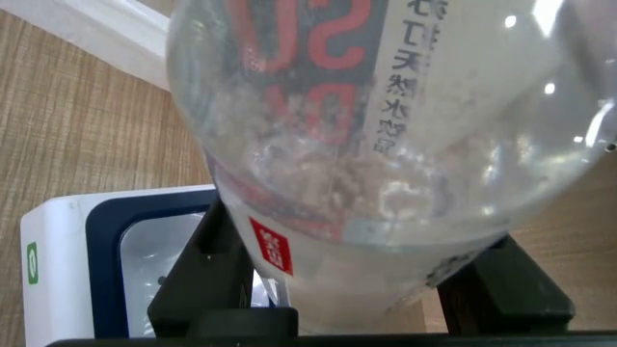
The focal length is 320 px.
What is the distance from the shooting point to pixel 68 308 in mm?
126

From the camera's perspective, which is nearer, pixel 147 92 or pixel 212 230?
pixel 212 230

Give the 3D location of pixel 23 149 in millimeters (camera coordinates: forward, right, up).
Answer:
(174, -159, 12)

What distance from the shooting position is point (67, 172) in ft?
0.61

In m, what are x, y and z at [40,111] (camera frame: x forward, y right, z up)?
(0.183, -0.158, 0.036)

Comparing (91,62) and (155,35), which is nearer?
(155,35)

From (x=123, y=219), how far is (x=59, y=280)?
33 mm

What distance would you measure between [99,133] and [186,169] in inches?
2.38

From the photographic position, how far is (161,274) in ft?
0.50

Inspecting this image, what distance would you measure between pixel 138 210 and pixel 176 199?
0.065 ft

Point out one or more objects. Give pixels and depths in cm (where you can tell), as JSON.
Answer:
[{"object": "scanner", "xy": [106, 255], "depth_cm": 13.6}, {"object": "bottle", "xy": [387, 135]}]

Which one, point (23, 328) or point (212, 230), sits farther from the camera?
point (23, 328)

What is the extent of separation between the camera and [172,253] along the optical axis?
159 mm

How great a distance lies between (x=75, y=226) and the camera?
133 millimetres

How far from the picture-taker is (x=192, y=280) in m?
0.07

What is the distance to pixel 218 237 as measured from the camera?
8.6cm

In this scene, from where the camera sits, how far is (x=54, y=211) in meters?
0.13

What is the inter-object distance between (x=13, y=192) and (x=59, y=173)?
0.86 inches
